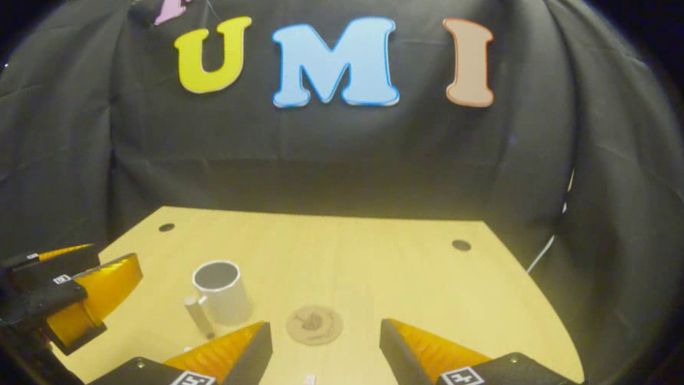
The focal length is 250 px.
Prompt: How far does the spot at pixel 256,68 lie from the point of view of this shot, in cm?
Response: 61.3 cm

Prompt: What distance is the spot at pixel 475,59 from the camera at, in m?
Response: 0.475 m

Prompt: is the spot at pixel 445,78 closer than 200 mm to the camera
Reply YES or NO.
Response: NO

